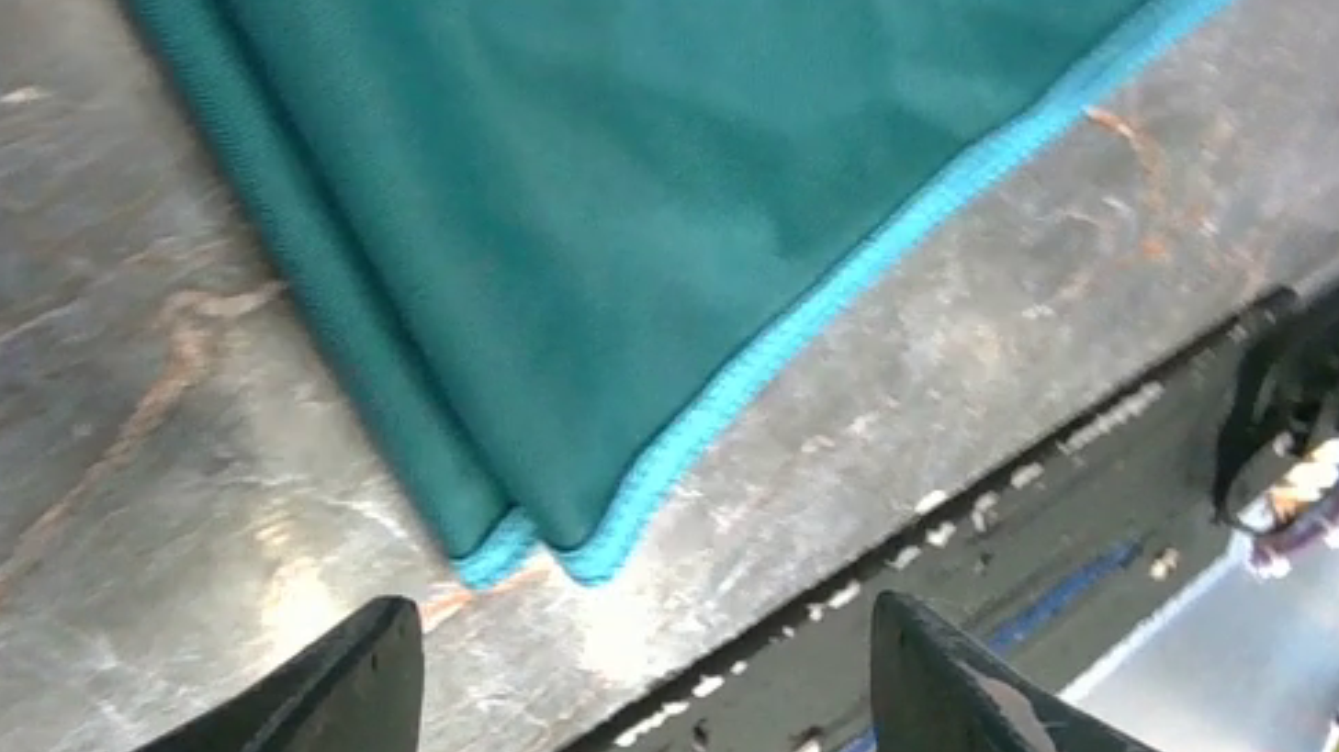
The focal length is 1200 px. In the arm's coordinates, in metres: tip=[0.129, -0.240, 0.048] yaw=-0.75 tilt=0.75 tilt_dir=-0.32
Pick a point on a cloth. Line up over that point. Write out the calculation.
Cloth: at (607, 61)
Spot straight below the gripper: (480, 497)
Gap right in the picture ~ 0.026 m
Gap up in the picture ~ 0.057 m
Picture right, in the arm's axes = (cos(yaw), sin(yaw)) = (cos(-0.75), sin(-0.75)) = (0.732, -0.682)
Picture up, in the arm's axes = (-sin(yaw), cos(yaw)) = (0.682, 0.732)
Move = gap right * picture right + gap up * picture up = 0.026 * (0.732, -0.682) + 0.057 * (0.682, 0.732) = (0.058, 0.024) m
Target = tip + move = (0.129, -0.240) + (0.058, 0.024) = (0.187, -0.216) m
Distance to move = sqrt(0.058**2 + 0.024**2) = 0.063 m
Lined up before the move (within 0.02 m)? 0.063 >= 0.02, so no
